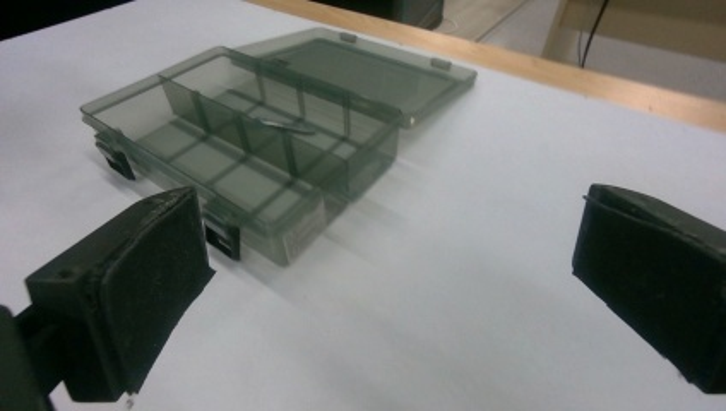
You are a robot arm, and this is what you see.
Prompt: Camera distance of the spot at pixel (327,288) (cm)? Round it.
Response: 21

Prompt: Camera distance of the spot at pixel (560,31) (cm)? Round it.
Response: 135

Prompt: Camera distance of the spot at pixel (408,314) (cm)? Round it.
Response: 20

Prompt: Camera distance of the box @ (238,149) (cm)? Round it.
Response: 29

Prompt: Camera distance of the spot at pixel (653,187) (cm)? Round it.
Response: 25

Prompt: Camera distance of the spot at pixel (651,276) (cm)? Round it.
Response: 7

